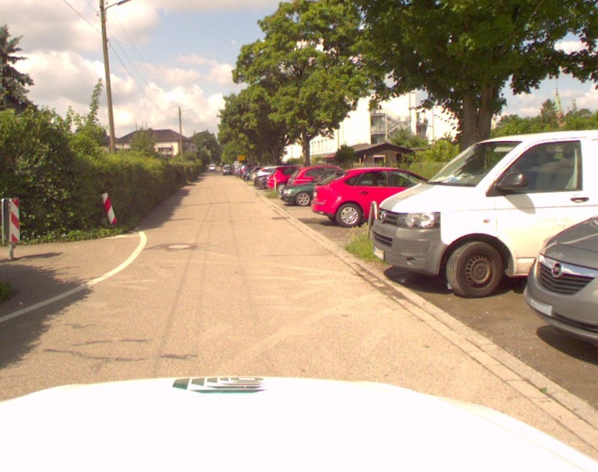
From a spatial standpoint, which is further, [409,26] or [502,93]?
[502,93]

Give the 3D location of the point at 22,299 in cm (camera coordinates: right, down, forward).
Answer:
(-330, 75, 630)

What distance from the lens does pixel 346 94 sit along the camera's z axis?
2417 centimetres

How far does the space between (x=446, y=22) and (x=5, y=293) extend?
7.06m

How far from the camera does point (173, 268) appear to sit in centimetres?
835

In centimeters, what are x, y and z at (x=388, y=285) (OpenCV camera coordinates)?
(106, 59, 746)

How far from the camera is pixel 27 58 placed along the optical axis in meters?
40.5

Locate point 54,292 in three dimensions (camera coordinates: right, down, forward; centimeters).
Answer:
(-308, 71, 670)

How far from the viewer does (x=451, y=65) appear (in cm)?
910

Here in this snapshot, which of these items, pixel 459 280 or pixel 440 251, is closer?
pixel 459 280

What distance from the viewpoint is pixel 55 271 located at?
7983 mm

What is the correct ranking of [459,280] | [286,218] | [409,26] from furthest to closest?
[286,218] > [409,26] > [459,280]

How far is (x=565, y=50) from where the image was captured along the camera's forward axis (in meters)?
10.4

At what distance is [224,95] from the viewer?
141ft

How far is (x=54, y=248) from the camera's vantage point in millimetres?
10304

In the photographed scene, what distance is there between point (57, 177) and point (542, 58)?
9.34m

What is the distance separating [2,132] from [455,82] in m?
8.75

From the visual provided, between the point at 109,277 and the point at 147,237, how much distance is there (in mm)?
4478

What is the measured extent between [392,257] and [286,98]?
17.9 meters

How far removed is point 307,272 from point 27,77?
40.6 m

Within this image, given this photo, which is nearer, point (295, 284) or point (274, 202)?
point (295, 284)

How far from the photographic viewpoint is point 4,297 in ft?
20.6

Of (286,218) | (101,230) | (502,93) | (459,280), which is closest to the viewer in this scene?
(459,280)
